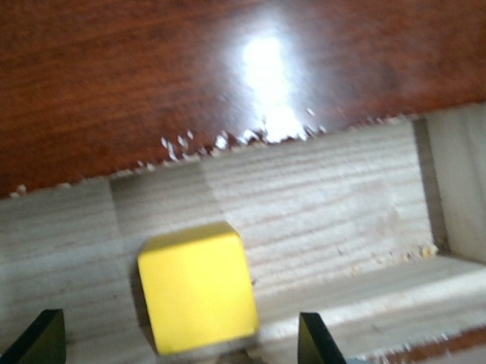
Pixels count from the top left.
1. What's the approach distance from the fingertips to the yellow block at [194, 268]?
2.6 cm
